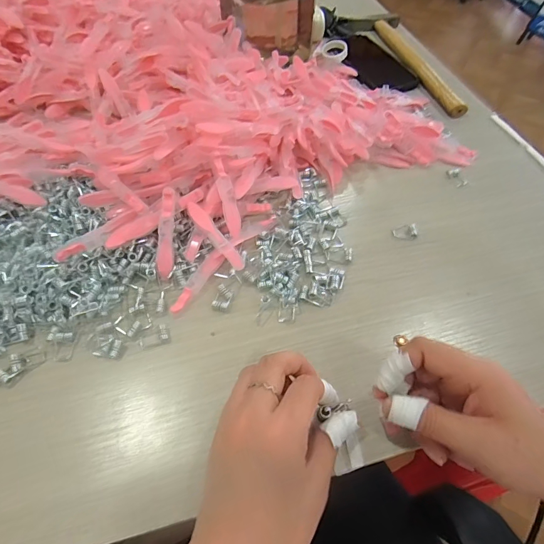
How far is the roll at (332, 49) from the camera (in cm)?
54.9
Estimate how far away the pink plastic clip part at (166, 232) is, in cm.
32.5
